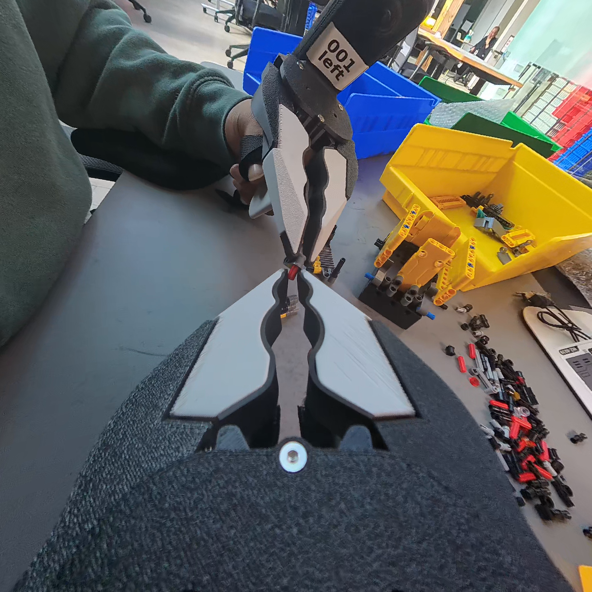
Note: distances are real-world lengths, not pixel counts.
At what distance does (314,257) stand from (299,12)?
2958mm

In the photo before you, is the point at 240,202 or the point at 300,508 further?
the point at 240,202

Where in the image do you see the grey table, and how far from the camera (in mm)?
(134, 256), 210 mm

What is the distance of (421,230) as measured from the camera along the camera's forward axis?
0.267 meters

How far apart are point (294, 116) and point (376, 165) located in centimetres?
35.7

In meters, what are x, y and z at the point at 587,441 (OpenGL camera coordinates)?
(0.271, -0.135, -0.231)

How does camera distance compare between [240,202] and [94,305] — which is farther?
[240,202]

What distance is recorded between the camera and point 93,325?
0.170 m

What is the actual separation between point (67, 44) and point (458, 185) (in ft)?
1.802

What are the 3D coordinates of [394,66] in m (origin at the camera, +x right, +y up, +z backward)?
(1.085, 2.533, -2.744)

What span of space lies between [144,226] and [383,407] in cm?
25.1

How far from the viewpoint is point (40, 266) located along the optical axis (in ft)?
0.520

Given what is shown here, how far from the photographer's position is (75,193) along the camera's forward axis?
0.632 ft

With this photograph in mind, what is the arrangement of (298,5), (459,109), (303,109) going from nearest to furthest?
(303,109) < (459,109) < (298,5)

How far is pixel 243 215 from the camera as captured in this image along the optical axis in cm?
28.0

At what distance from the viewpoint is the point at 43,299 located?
0.545 feet

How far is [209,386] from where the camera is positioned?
0.230 feet

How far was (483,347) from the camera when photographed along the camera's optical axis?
10.12 inches
